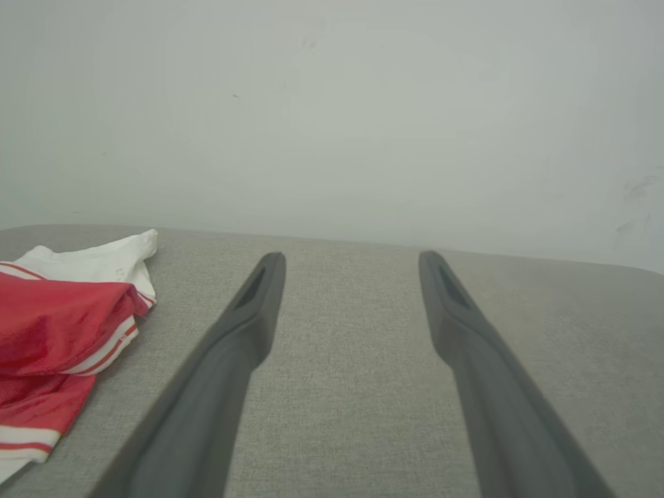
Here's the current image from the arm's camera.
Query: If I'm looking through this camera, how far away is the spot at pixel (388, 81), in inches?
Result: 21.3 in
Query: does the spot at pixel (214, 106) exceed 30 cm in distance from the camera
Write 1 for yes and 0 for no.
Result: 1
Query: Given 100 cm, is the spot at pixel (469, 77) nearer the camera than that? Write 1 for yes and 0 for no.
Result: 1
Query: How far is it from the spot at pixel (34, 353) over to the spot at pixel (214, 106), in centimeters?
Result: 43.7 cm
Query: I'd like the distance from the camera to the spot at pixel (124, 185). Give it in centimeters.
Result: 59.6 cm
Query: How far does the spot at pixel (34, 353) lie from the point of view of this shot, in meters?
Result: 0.219 m
